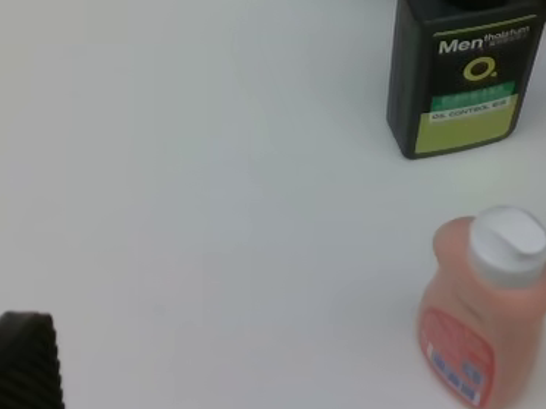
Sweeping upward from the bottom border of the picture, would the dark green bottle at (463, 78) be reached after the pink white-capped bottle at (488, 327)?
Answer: yes
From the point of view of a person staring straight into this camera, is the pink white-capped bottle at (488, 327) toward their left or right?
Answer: left
